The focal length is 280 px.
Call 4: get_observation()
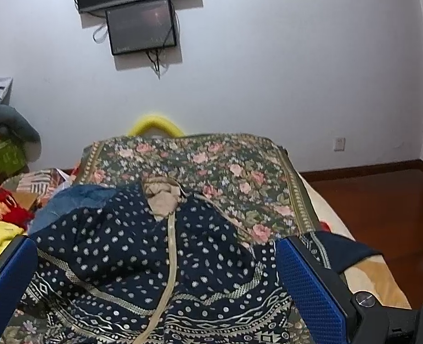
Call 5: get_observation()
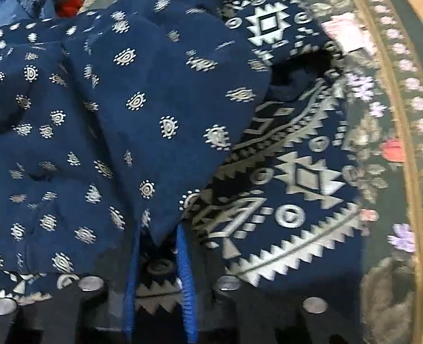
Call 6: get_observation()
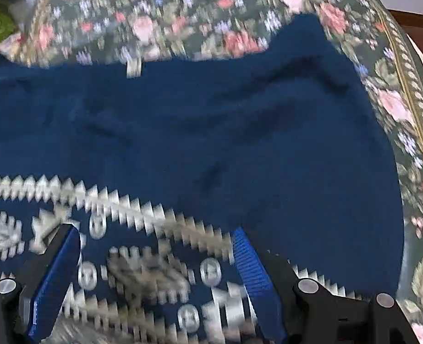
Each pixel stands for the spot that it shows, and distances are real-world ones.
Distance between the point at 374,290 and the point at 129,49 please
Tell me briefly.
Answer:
Approximately 1.5 feet.
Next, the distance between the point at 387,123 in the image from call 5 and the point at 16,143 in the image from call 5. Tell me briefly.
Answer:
0.8 feet or so.
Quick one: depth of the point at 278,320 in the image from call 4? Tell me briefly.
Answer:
1.2 feet, roughly.
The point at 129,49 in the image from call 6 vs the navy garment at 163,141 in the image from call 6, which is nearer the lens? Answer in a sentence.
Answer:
That's the navy garment at 163,141 in the image from call 6.
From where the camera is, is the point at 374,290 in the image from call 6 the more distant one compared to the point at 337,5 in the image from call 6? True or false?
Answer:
False
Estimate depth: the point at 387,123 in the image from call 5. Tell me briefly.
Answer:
Depth: 0.6 feet.
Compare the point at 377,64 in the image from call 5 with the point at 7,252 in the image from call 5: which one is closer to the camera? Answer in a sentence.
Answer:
That would be the point at 7,252 in the image from call 5.
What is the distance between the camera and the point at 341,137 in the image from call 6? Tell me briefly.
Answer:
Roughly 0.6 feet from the viewpoint.
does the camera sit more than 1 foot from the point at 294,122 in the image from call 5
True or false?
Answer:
False
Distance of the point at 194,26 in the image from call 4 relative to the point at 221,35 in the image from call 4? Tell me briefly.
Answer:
0.5 feet or so.
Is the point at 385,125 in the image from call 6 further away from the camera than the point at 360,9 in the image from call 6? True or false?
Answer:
False
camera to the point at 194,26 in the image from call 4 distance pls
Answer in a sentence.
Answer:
The camera is 4.8 feet from the point at 194,26 in the image from call 4.
